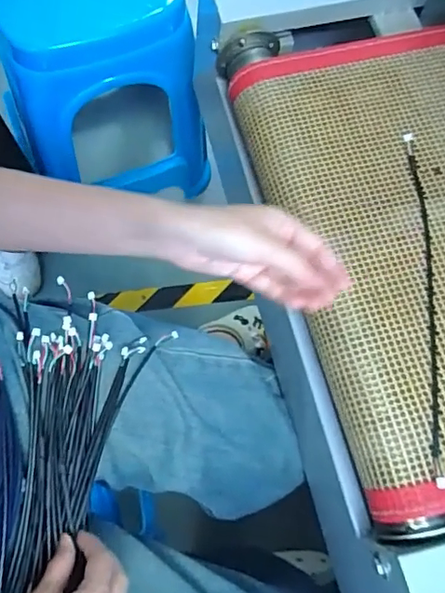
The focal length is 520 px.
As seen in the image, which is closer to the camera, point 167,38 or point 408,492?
point 408,492

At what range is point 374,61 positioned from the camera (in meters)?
0.488

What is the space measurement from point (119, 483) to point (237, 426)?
122mm

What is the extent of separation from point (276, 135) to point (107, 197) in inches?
7.72

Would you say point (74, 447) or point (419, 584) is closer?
point (419, 584)

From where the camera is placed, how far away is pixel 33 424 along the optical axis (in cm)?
42.1

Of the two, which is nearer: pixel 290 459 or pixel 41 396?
pixel 41 396

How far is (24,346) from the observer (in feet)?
1.396

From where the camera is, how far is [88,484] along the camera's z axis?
0.433m

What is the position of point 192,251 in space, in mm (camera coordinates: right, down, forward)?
(-23, -33, 363)

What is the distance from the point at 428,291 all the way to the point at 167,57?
1.671ft

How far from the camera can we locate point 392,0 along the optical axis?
1.678ft

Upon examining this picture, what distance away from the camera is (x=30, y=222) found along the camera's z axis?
13.33 inches

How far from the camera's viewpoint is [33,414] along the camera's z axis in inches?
16.69

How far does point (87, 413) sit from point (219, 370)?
0.144 meters

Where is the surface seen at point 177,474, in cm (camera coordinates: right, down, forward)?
(-4.4, 16.0, 49.4)

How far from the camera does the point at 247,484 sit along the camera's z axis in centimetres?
53.8

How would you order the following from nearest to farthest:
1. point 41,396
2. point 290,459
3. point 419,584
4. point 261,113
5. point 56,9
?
point 419,584 < point 41,396 < point 261,113 < point 290,459 < point 56,9

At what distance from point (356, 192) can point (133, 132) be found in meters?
0.726

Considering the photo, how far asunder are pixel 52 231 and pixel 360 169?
27.6cm

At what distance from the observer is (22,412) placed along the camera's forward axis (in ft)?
1.372

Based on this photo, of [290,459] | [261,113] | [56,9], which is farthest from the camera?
[56,9]

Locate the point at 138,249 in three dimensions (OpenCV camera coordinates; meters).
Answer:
(-0.061, -0.035, 0.364)
